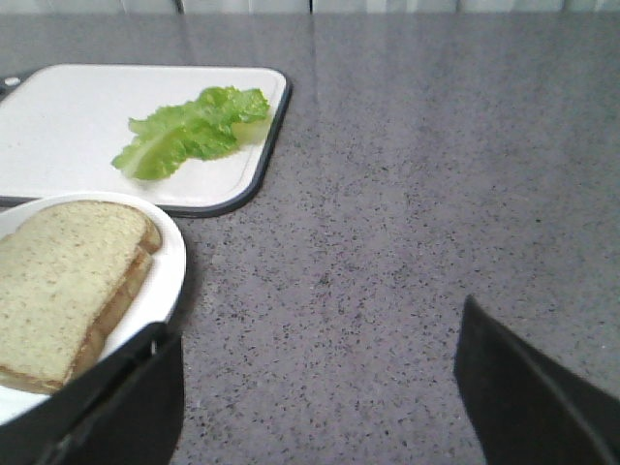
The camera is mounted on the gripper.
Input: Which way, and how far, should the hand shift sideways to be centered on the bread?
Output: 15.8 cm left.
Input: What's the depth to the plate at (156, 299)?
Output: 31.1 cm.
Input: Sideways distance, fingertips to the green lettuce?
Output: 10.9 cm left.
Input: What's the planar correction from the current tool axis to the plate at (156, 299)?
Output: 10.2 cm left / 8.6 cm down.
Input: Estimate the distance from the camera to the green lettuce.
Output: 42.9 cm.
